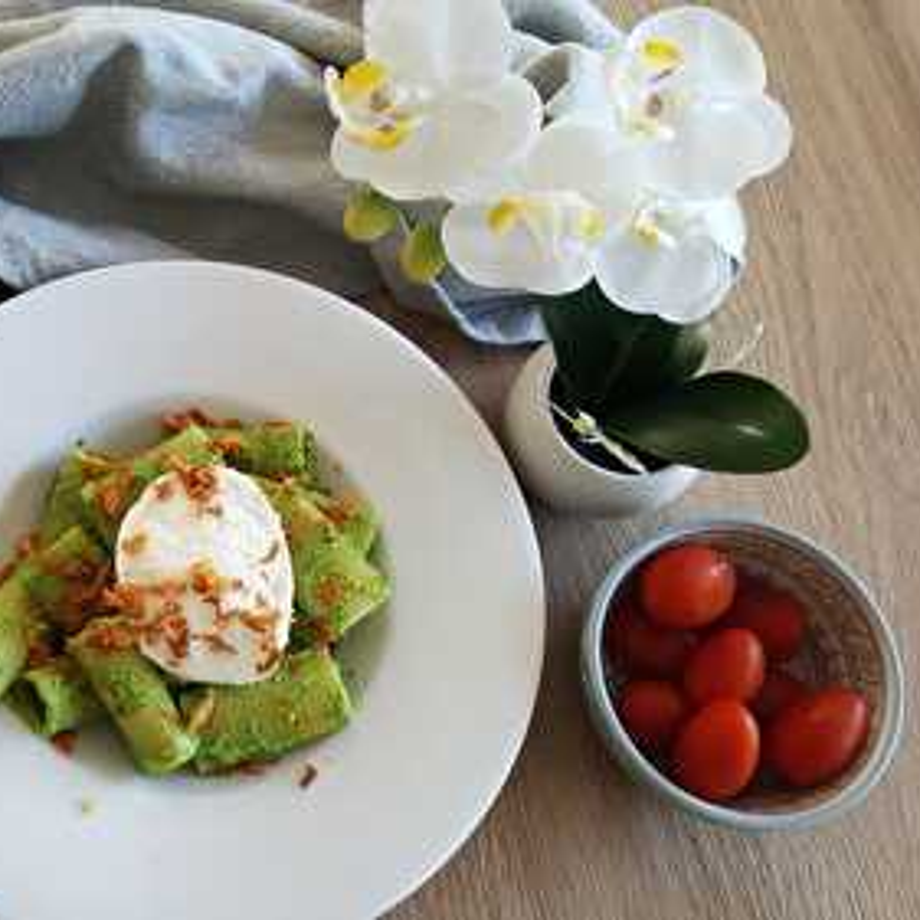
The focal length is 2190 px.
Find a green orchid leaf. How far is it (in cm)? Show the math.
Position in the image: (715, 423)
Edge pixels: (600, 420), (807, 427)
Span in pixels = sqrt((807 - 600)^2 + (427 - 420)^2) = 207 px
Real span: about 7.3 cm
Distance = focal length * real span / span in pixels = 2190 * 7.3 / 207 = 77.2 cm
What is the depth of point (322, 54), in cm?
89.8
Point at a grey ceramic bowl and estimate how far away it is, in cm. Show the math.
Position in the image: (816, 662)
Edge pixels: (617, 564), (895, 754)
Span in pixels = sqrt((895 - 617)^2 + (754 - 564)^2) = 337 px
Real span: about 12.5 cm
Distance = focal length * real span / span in pixels = 2190 * 12.5 / 337 = 81.2 cm
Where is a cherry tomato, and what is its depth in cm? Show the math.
Position in the image: (816, 735)
Edge pixels: (777, 771), (862, 699)
Span in pixels = sqrt((862 - 777)^2 + (771 - 699)^2) = 111 px
Real span: about 4.0 cm
Distance = focal length * real span / span in pixels = 2190 * 4.0 / 111 = 78.9 cm
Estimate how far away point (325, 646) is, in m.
0.80
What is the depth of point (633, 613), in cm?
82.3
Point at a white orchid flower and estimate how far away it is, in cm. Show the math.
Position in the image: (545, 211)
Edge pixels: (460, 273), (630, 145)
Span in pixels = sqrt((630 - 460)^2 + (273 - 145)^2) = 213 px
Real span: about 6.7 cm
Distance = focal length * real span / span in pixels = 2190 * 6.7 / 213 = 68.9 cm
